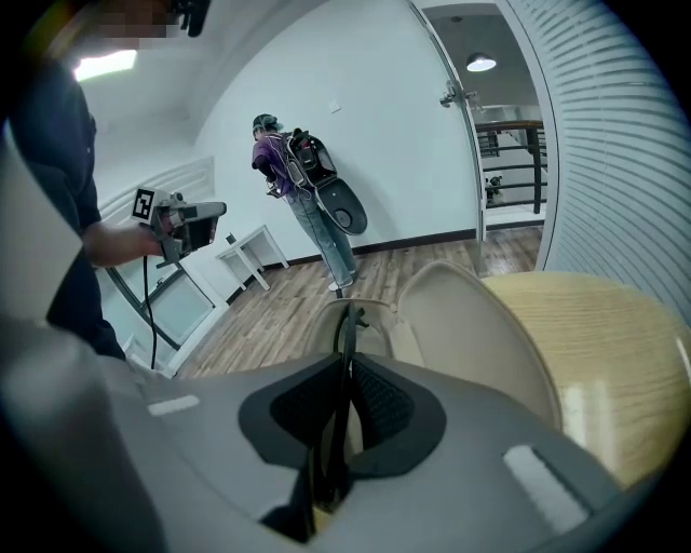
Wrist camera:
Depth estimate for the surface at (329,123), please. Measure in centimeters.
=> 109
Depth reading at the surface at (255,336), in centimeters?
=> 145
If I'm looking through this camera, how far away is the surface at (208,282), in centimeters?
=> 208
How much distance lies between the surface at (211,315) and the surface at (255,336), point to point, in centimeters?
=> 130
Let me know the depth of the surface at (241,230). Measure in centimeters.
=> 234
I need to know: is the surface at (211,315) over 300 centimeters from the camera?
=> No
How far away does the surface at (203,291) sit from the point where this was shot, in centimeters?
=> 200
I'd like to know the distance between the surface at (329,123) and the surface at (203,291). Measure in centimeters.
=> 271
